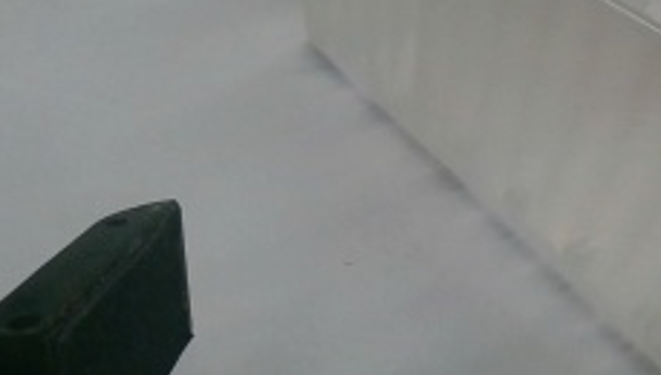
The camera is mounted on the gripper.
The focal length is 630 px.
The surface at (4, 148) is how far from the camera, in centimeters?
22.3 cm
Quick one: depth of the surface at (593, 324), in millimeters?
179 mm
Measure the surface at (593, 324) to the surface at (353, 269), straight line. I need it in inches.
2.9 in
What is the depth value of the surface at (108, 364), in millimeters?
75 mm
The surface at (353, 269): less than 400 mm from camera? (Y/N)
Y
